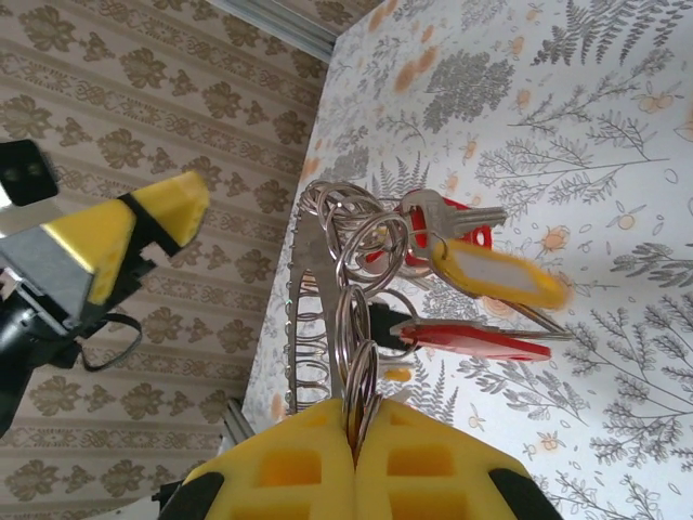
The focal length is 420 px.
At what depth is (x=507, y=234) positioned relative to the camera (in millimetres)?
337

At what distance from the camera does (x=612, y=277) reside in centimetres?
26.0

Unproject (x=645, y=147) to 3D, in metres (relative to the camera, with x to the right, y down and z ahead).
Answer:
(0.184, -0.069, 0.260)

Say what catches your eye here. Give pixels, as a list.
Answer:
- keyring [342,260]

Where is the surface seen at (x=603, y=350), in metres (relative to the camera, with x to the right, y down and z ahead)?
(0.154, 0.055, 0.254)

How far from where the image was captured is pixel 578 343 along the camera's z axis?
0.268 meters

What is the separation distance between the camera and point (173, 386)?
30.63 inches

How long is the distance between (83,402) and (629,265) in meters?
0.806

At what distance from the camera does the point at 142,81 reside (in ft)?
2.332

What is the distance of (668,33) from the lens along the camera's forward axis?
264 millimetres

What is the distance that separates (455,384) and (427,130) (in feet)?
0.887

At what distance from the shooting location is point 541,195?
318mm

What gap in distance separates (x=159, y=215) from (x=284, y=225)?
1.771ft

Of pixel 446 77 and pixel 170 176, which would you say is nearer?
pixel 446 77

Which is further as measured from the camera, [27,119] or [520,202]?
[27,119]

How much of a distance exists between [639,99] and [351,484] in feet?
1.022

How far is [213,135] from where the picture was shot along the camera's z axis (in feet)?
2.540

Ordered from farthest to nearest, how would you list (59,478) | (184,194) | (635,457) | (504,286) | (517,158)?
(59,478) > (517,158) > (184,194) > (635,457) > (504,286)
